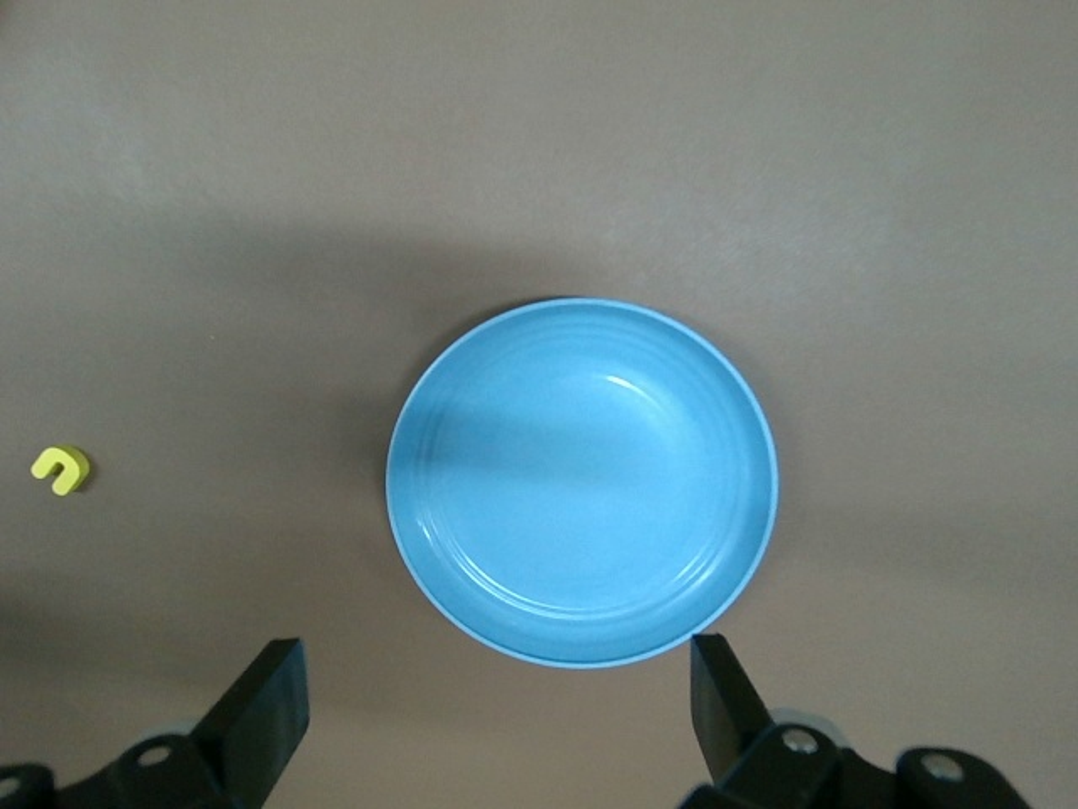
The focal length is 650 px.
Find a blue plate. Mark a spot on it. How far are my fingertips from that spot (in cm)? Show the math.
Where the fingertips would meet: at (499, 644), depth: about 16.4 cm
Blue plate: at (581, 476), depth: about 34.7 cm
Forward = object depth - fingertip depth = 34.7 - 16.4 = 18.3 cm
Right of the fingertips: about 3.2 cm
Down from the fingertips: about -2.3 cm
Straight-line distance = sqrt(forward^2 + right^2 + down^2) = sqrt(18.3^2 + 3.2^2 + (-2.3)^2) = 18.7 cm
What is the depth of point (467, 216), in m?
0.325
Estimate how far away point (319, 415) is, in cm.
35.1
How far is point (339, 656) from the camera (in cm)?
38.4
